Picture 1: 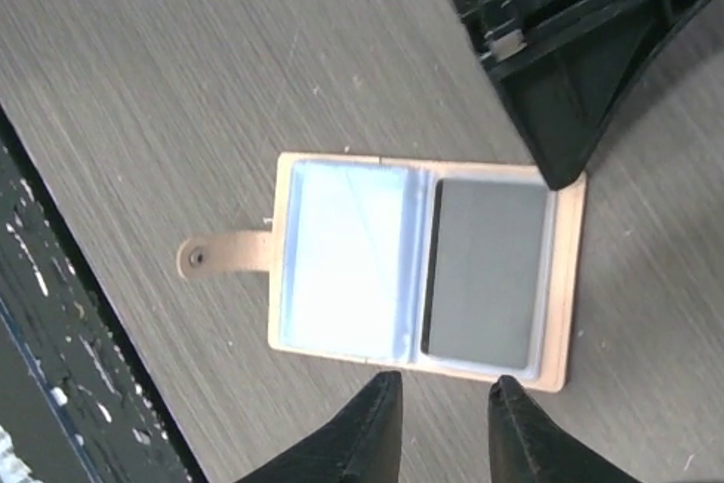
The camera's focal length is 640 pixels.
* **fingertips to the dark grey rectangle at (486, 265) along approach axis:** 129 mm
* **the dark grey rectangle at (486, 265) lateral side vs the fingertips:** right
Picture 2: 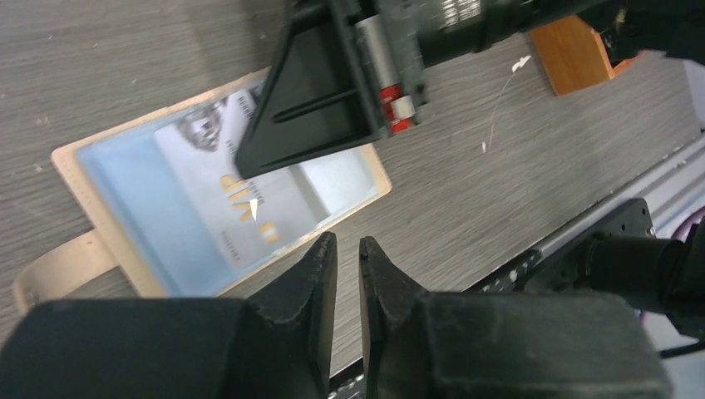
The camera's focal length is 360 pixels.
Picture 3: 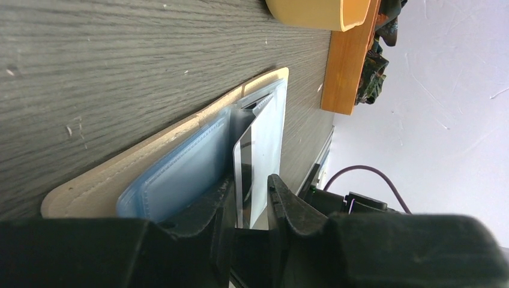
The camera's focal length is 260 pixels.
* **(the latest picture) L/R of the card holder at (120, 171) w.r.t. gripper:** left
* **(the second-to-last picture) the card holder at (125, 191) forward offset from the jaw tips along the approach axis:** 36 mm
